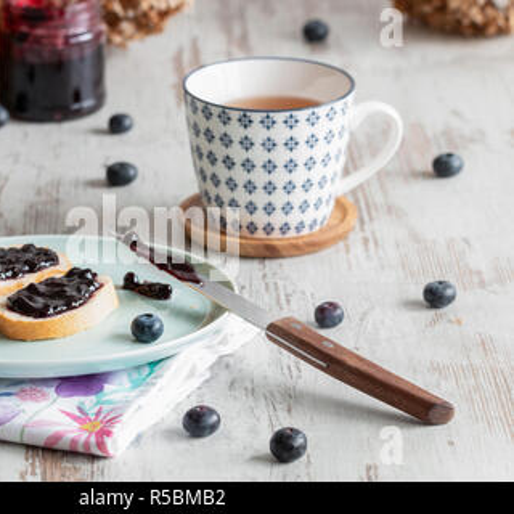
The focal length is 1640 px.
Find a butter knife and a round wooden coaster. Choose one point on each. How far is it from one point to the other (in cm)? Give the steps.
Butter knife: pixel (307, 341), depth ≈ 72.3 cm
Round wooden coaster: pixel (277, 244), depth ≈ 86.6 cm
Gap in the image plane ≈ 4.4 cm
Depth gap = 86.6 − 72.3 = 14.3 cm
Total distance = √(gap in the image plane² + depth gap²) = √(4.4² + 14.3²) = 15.0 cm
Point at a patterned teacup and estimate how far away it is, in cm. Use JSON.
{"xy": [277, 143], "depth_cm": 84.0}
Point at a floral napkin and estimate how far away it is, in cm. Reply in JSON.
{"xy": [34, 400], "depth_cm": 72.2}
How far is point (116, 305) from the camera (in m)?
0.782
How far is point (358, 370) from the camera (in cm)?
71.1
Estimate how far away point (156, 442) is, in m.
0.709
